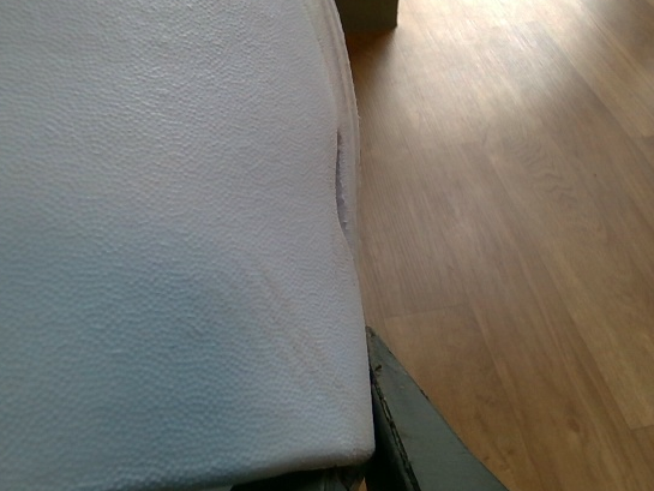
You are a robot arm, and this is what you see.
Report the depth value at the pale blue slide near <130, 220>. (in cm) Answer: 6.0 cm
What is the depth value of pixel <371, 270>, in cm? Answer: 59.4 cm
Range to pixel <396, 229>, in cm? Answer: 62.5 cm
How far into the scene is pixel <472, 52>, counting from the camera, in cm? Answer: 83.1 cm
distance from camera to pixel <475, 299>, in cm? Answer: 56.6 cm
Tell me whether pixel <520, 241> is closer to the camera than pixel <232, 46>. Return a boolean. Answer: False
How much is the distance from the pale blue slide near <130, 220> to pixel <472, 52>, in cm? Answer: 88.5 cm
